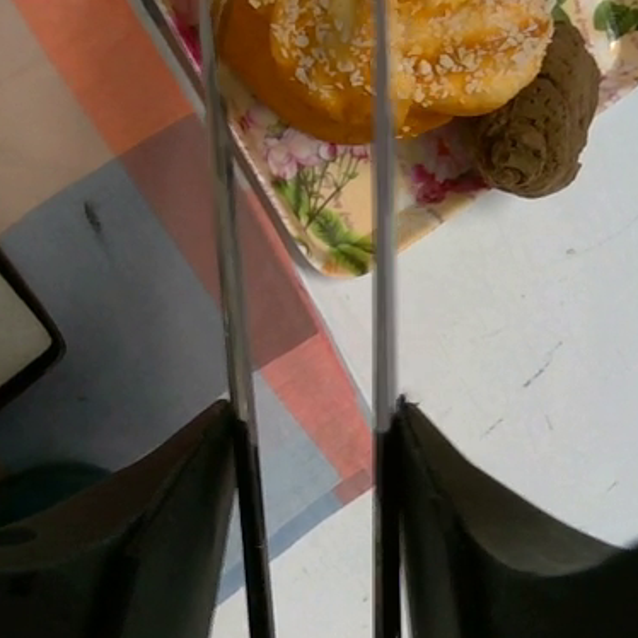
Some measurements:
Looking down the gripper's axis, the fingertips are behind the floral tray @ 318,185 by 15.0 centimeters.
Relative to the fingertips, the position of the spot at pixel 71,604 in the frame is lower.
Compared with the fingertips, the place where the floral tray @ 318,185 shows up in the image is higher.
